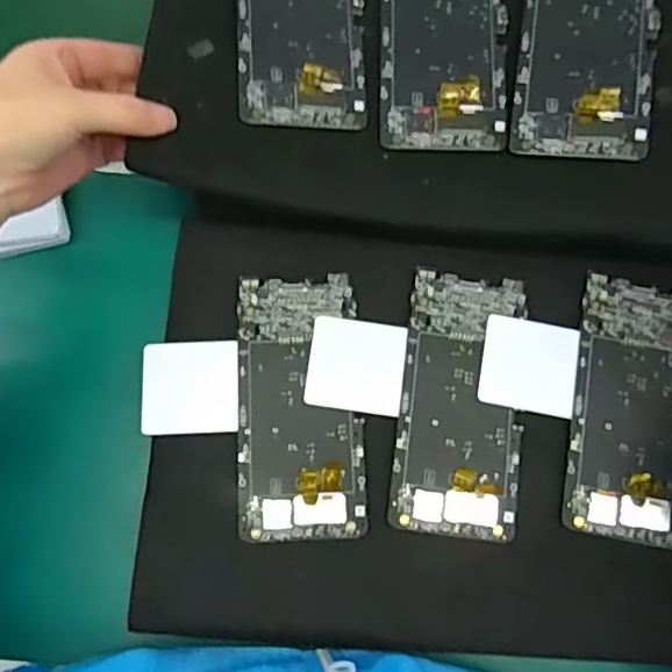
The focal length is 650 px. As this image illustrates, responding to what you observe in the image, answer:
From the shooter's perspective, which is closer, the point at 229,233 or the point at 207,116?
the point at 207,116

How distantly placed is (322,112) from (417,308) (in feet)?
0.42

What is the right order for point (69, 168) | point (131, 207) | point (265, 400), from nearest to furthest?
1. point (69, 168)
2. point (265, 400)
3. point (131, 207)

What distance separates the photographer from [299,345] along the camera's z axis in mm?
393

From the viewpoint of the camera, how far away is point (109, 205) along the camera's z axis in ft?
1.41

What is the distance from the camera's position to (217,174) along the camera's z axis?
0.36 m

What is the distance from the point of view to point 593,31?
14.77 inches

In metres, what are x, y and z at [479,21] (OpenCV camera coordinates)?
(0.085, -0.187, 0.388)

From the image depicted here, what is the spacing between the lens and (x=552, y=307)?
40.6cm

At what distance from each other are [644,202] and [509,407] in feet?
0.46

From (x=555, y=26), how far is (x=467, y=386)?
0.22 metres

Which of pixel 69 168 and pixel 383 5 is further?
pixel 383 5

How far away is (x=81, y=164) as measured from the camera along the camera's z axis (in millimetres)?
358

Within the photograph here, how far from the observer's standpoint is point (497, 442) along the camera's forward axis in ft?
1.25

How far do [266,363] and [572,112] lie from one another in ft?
0.74

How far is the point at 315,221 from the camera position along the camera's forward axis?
1.360 ft

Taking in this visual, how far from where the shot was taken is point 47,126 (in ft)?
0.98

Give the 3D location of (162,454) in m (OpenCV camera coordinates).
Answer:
(-0.102, 0.069, 0.381)

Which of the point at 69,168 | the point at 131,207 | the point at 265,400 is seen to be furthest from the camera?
the point at 131,207

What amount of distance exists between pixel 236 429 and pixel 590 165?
0.823 ft

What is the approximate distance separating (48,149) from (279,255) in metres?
0.15

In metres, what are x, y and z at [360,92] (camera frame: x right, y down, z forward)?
(0.014, -0.141, 0.377)

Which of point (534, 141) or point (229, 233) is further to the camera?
point (229, 233)
